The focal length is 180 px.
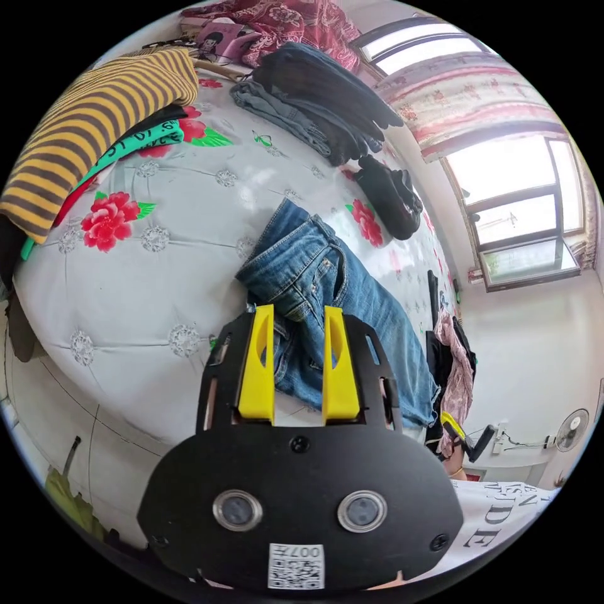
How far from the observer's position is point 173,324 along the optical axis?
0.555 ft

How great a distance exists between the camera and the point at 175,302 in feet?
0.572

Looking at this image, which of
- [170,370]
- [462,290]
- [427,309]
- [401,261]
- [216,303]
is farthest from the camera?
[462,290]

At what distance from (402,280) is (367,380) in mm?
640

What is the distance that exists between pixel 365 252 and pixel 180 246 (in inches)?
16.74

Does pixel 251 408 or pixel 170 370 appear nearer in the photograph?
pixel 251 408

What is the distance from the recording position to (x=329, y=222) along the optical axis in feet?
1.221

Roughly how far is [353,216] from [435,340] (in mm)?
795

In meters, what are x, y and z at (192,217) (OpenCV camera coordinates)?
(-0.152, -0.122, 0.196)

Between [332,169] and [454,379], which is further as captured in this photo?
[454,379]

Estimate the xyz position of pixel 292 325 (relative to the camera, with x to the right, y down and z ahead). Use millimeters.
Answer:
(-15, 25, 237)

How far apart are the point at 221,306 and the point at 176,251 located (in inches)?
3.60

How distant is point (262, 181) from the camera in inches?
10.73

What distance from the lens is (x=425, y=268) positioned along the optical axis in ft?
2.823

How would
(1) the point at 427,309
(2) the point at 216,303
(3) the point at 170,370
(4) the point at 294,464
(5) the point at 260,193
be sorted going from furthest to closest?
1. (1) the point at 427,309
2. (5) the point at 260,193
3. (2) the point at 216,303
4. (3) the point at 170,370
5. (4) the point at 294,464

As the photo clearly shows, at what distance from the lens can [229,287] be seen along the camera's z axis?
220mm

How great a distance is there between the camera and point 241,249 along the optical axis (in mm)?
238

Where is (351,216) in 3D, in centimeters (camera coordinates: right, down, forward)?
(13.0, -24.5, 43.7)

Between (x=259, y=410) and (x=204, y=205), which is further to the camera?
(x=204, y=205)

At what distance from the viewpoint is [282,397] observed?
0.238 m

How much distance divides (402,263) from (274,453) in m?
0.738

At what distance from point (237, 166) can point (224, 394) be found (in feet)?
1.137

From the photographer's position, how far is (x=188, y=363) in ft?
0.563
